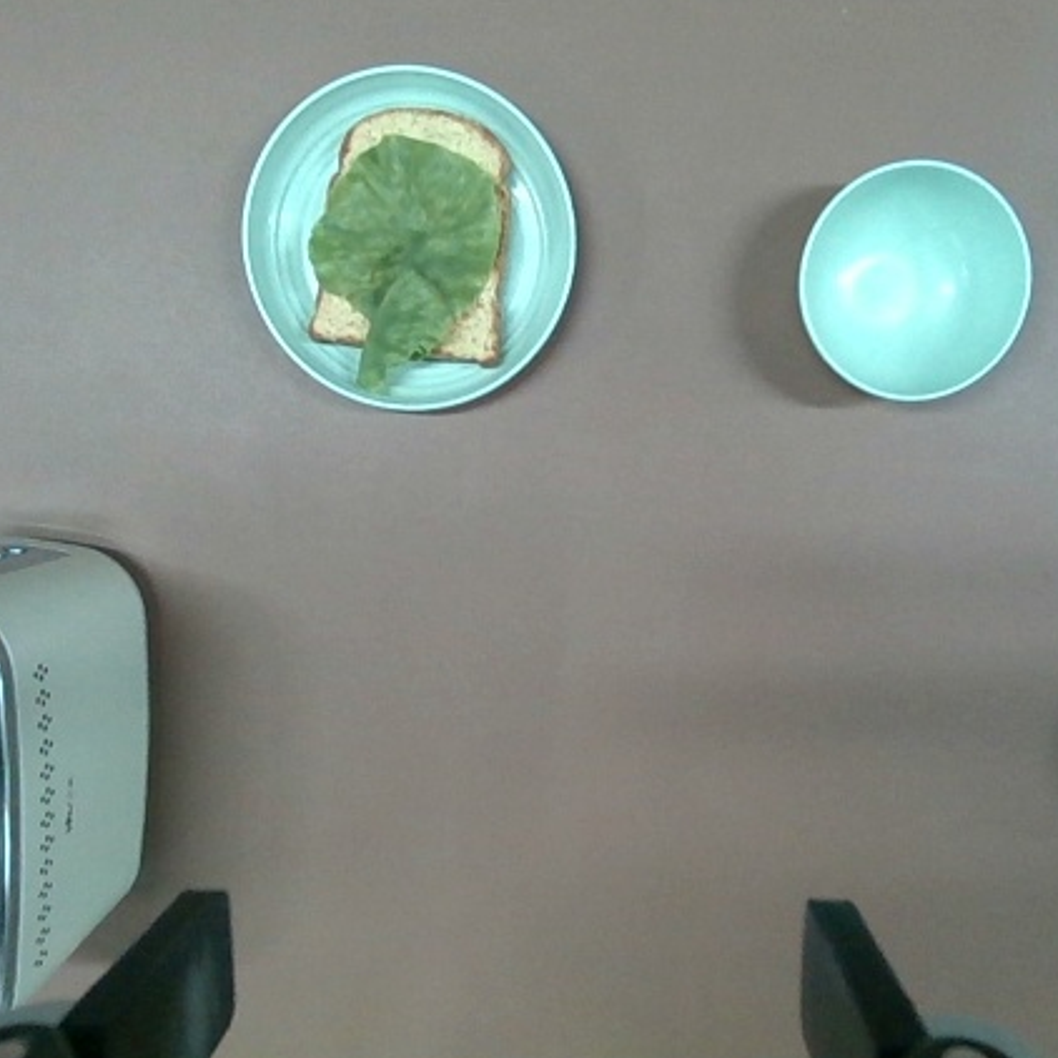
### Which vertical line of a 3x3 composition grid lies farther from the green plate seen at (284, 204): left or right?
right

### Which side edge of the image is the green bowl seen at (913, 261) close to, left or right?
right

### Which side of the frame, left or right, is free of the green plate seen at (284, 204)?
right

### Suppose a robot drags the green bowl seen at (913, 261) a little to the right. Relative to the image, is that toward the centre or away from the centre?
away from the centre

